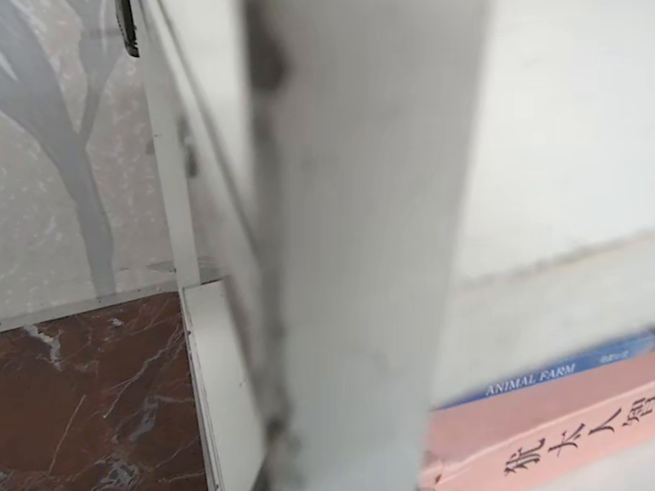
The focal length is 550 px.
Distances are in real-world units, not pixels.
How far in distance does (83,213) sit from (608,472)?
0.442m

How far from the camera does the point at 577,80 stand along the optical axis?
0.075 metres

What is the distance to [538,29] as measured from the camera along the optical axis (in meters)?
0.089

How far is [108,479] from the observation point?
1.329 feet

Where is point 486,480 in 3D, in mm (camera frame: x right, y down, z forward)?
(55, 74, 202)

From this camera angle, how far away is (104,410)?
1.451 ft

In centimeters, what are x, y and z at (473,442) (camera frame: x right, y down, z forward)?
(4.9, 6.0, 19.3)

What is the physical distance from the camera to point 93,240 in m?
0.517

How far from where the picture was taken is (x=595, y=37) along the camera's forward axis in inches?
3.40

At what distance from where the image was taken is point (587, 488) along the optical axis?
0.218 metres

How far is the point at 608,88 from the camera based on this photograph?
0.073 m

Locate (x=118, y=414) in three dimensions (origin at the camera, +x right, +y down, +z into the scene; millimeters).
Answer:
(-158, 116, 441)

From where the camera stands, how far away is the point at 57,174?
470 mm
